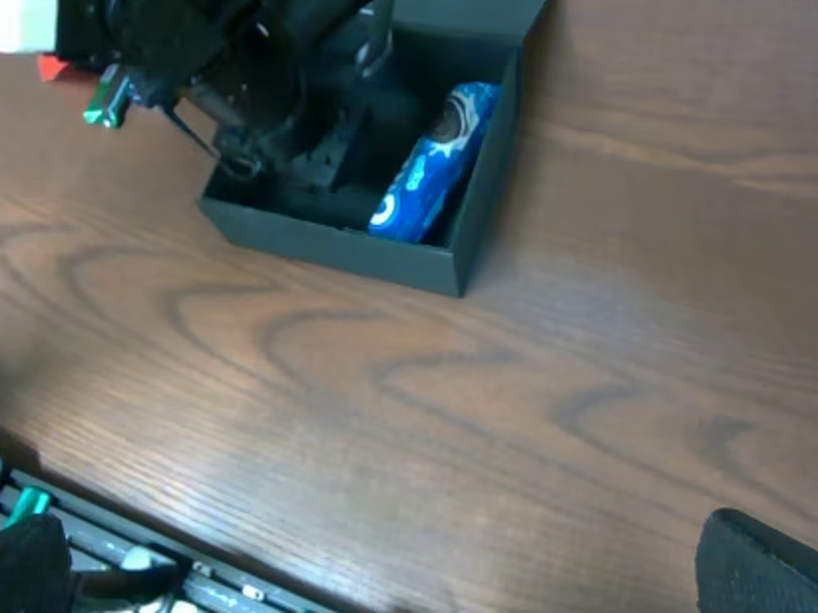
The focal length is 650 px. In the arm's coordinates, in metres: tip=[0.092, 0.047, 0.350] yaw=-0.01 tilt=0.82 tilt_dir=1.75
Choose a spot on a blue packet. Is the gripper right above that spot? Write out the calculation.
Blue packet: pixel (448, 148)
Going straight down, the gripper lands at: (482, 576)
Error right in the image ≈ -0.007 m
Error up in the image ≈ 0.298 m
Image right, in the arm's axes = (cos(yaw), sin(yaw)) = (cos(-0.01), sin(-0.01)) = (1.000, -0.010)
Image up, in the arm's axes = (-sin(yaw), cos(yaw)) = (0.010, 1.000)
Move = error right × image right + error up × image up = -0.007 × (1.000, -0.010) + 0.298 × (0.010, 1.000) = (-0.004, 0.298) m
Goal = tip + move = (0.092, 0.047) + (-0.004, 0.298) = (0.088, 0.345) m
Distance to move = √((-0.004)² + 0.298²) = 0.298 m
Lined up (within 0.02 m)? 0.298 ≥ 0.02, so no
